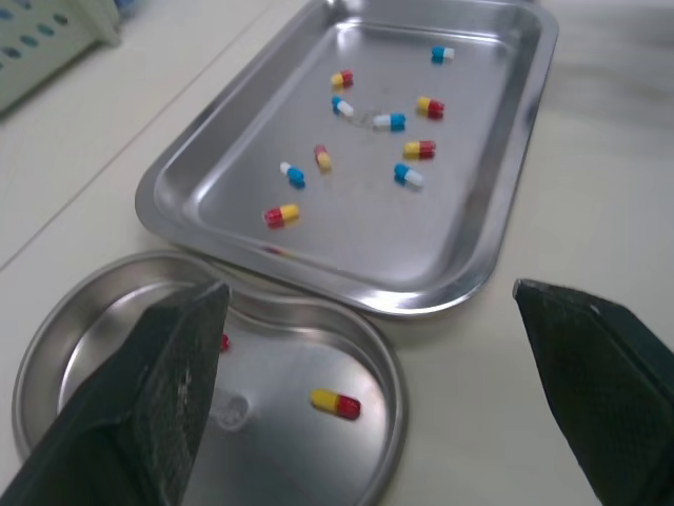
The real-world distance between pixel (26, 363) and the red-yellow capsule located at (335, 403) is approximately 134 mm.
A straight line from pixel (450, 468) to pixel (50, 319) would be 185 mm long.
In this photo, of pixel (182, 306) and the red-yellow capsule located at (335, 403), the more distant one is the red-yellow capsule located at (335, 403).
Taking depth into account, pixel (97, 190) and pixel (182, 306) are 249 mm apart.
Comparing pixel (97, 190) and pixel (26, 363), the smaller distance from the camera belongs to pixel (26, 363).
